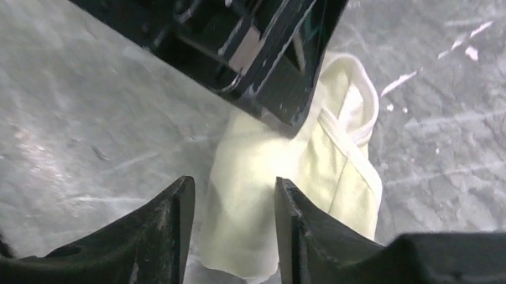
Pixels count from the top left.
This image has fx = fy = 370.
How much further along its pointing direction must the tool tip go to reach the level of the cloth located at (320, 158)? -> about 0.024 m
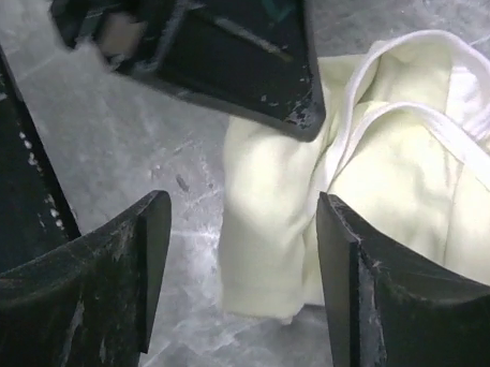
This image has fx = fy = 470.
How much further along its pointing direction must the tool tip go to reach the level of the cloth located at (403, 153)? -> about 0.028 m
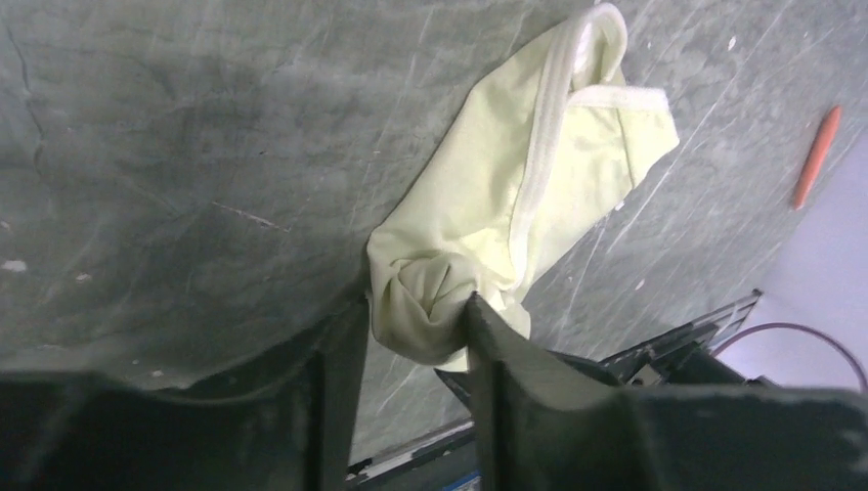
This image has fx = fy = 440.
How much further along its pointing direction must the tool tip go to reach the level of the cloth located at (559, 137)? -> about 0.044 m
